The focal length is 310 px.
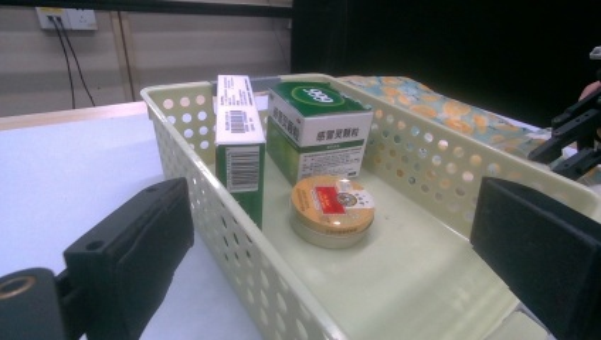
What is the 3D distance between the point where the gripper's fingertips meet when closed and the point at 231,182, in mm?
87

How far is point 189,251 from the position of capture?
0.223 metres

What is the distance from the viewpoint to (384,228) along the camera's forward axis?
26.5 cm

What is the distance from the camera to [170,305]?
0.615 ft

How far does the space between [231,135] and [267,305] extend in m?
0.094

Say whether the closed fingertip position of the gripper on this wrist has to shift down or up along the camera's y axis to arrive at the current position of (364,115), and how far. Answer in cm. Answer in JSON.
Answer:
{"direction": "up", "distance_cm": 5.7}

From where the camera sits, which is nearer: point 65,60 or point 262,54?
point 65,60

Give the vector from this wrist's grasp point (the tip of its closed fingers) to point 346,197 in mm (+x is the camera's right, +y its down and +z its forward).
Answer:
(29, 17, 143)

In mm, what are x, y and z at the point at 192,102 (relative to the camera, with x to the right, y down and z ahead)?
(-101, -63, 289)

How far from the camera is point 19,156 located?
0.298 metres

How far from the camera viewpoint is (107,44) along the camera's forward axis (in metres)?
1.267

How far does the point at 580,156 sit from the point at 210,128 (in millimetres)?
368

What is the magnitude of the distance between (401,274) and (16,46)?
151.1cm

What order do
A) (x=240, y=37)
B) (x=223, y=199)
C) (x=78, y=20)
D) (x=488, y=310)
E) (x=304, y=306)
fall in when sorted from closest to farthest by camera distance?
(x=304, y=306), (x=223, y=199), (x=488, y=310), (x=78, y=20), (x=240, y=37)

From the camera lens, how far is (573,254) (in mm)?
63

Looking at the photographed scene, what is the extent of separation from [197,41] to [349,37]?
2.371ft

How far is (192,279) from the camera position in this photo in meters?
0.204

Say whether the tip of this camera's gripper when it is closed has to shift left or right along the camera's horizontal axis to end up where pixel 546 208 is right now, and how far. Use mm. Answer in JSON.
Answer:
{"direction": "right", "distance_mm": 47}

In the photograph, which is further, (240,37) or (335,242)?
(240,37)

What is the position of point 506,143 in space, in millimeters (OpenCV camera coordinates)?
(306, -38, 449)

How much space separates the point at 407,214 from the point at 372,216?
62mm

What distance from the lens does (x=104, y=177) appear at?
28.7 cm

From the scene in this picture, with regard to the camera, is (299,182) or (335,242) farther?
(299,182)

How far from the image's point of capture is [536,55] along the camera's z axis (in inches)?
31.89

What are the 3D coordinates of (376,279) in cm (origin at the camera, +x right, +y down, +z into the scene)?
(5.5, 7.9, 21.8)

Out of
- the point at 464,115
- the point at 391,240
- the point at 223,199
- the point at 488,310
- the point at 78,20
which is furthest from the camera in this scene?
the point at 78,20

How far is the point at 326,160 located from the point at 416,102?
0.335 metres
